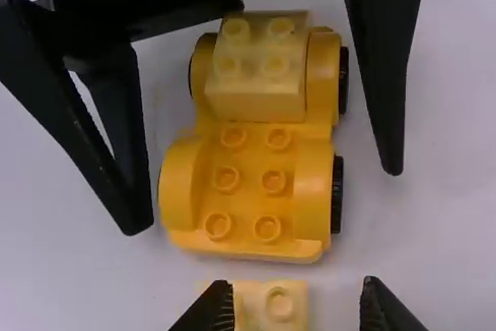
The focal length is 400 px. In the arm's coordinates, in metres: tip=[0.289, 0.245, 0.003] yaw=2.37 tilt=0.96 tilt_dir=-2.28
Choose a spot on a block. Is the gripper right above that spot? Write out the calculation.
Block: at (270, 310)
Spot straight below the gripper: (304, 314)
Error right in the picture ≈ -0.010 m
Error up in the picture ≈ 0.002 m
Picture right, in the arm's axes = (cos(yaw), sin(yaw)) = (cos(2.37), sin(2.37)) = (-0.717, 0.697)
Picture up, in the arm's axes = (-sin(yaw), cos(yaw)) = (-0.697, -0.717)
Move = error right * picture right + error up * picture up = -0.010 * (-0.717, 0.697) + 0.002 * (-0.697, -0.717) = (0.006, -0.008) m
Goal = tip + move = (0.289, 0.245) + (0.006, -0.008) = (0.295, 0.237) m
Length of the move = sqrt(0.006^2 + (-0.008)^2) = 0.010 m
Lined up (within 0.02 m)? 0.010 < 0.02, so yes
